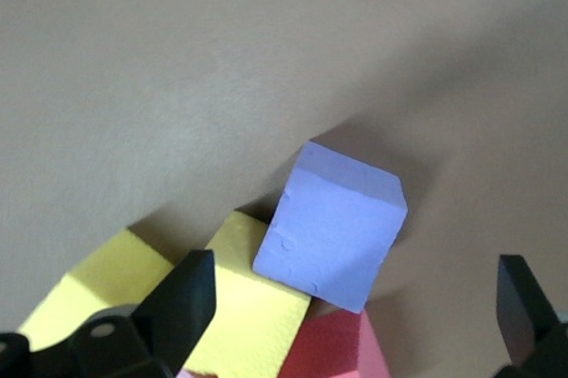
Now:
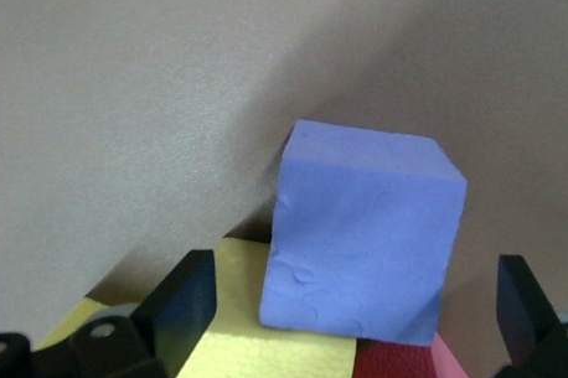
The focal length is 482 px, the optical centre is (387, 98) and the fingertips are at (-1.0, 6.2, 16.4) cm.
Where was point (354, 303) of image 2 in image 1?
[315, 271]
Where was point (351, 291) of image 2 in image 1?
[315, 263]
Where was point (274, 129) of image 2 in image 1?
[289, 143]
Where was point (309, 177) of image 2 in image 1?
[307, 182]
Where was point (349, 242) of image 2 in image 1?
[323, 230]
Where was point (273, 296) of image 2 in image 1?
[265, 254]
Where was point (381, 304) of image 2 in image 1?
[333, 276]
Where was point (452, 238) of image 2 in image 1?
[389, 244]
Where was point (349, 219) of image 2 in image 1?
[326, 216]
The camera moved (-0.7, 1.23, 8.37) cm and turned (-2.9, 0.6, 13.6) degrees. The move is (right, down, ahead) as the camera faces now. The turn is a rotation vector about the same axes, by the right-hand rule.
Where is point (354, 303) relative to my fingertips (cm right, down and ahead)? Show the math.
In image 1: (315, 271)
Lens distortion: small
Corrected for the turn = (315, 271) rotated by (2.9, -0.6, -13.6) degrees = (350, 257)
Disparity in y = 257 - 303 = -46 px
Pixels from centre = 257 - 98 = 159 px
Depth = (focal length * move down - pixels from centre * move ahead) / disparity = (482 * 1.23 - 159 * 8.37) / (-46) = (592.86 - 1330.83) / (-46) = -737.97 / (-46) = 16.0 cm
Right of the camera = (x - centre x) * depth / focal length = (354 - 387) * 16.0 / 482 = -1.1 cm
Down from the camera = (y - centre y) * depth / focal length = (303 - 98) * 16.0 / 482 = 6.8 cm
From the fingertips = (right, down, depth) - fingertips = (-1.1, 6.8, 16.0) - (-1.0, 6.2, 16.4) = (-0.1, 0.6, -0.4) cm
Between the fingers? yes
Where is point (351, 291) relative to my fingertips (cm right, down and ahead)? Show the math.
In image 1: (315, 263)
Lens distortion: small
Corrected for the turn = (315, 263) rotated by (2.9, -0.6, -13.6) degrees = (348, 249)
Disparity in y = 249 - 291 = -42 px
Pixels from centre = 249 - 98 = 151 px
Depth = (focal length * move down - pixels from centre * move ahead) / disparity = (482 * 1.23 - 151 * 8.37) / (-42) = (592.86 - 1263.87) / (-42) = -671.01 / (-42) = 16.0 cm
Right of the camera = (x - centre x) * depth / focal length = (351 - 387) * 16.0 / 482 = -1.2 cm
Down from the camera = (y - centre y) * depth / focal length = (291 - 98) * 16.0 / 482 = 6.4 cm
From the fingertips = (right, down, depth) - fingertips = (-1.2, 6.4, 16.0) - (-1.0, 6.2, 16.4) = (-0.2, 0.2, -0.4) cm
Between the fingers? yes
